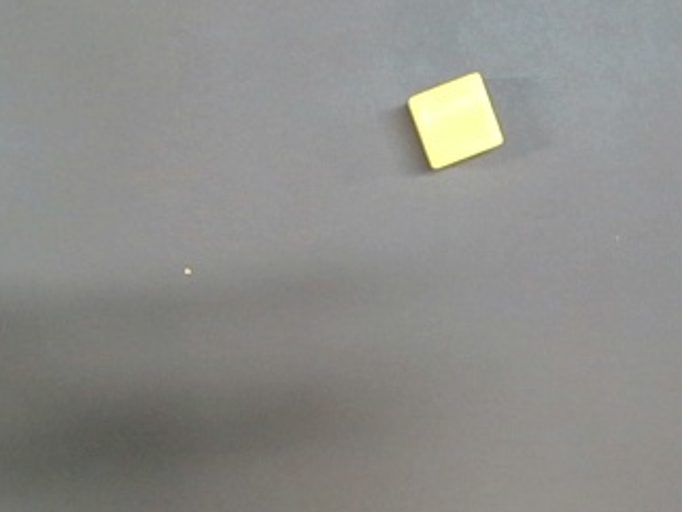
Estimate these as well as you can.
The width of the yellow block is 0.052m.
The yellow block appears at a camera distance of 0.544m.
